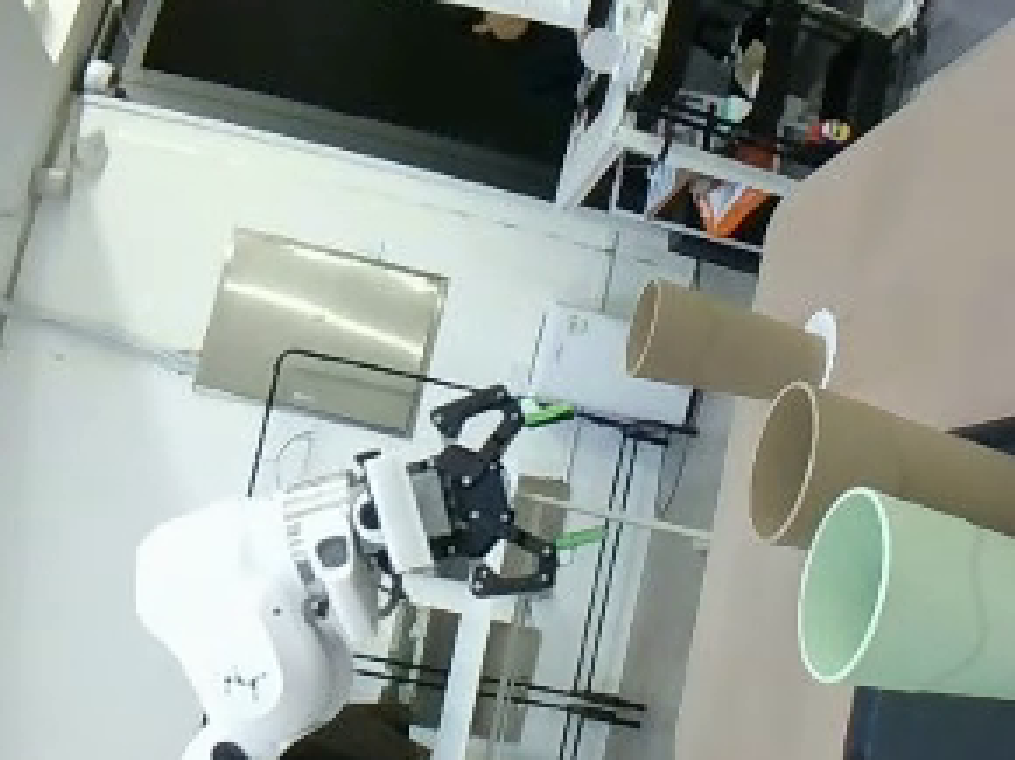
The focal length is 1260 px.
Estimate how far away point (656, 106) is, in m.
3.173
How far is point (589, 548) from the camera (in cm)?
438.9
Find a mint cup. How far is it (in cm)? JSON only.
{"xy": [922, 604], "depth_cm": 51.0}
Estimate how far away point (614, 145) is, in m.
3.296
